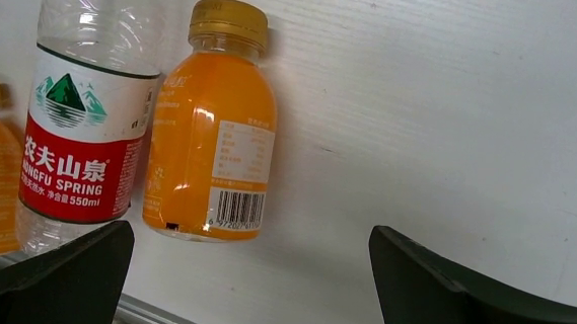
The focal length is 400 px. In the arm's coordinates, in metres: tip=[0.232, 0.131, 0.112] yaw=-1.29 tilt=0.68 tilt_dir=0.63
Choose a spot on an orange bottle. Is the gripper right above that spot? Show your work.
Orange bottle: at (213, 134)
Going straight down, the gripper lands at: (300, 177)
Error right in the picture ~ -0.031 m
Error up in the picture ~ 0.032 m
Picture right, in the arm's axes = (cos(yaw), sin(yaw)) = (cos(-1.29), sin(-1.29)) = (0.277, -0.961)
Picture up, in the arm's axes = (-sin(yaw), cos(yaw)) = (0.961, 0.277)
Move = error right * picture right + error up * picture up = -0.031 * (0.277, -0.961) + 0.032 * (0.961, 0.277) = (0.022, 0.039) m
Target = tip + move = (0.232, 0.131) + (0.022, 0.039) = (0.254, 0.170) m
Length of the move = sqrt(0.022**2 + 0.039**2) = 0.045 m
Lined up (within 0.02 m)? 0.045 >= 0.02, so no
